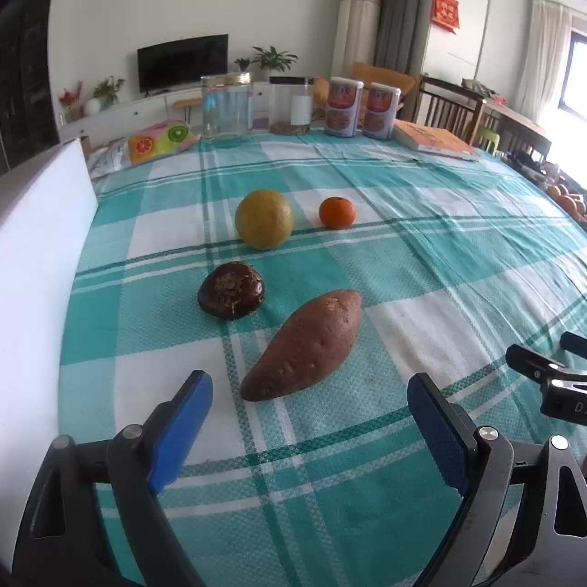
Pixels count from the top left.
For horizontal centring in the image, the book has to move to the left.
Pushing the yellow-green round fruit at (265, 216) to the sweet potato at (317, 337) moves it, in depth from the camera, closer
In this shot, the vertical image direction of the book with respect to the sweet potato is up.
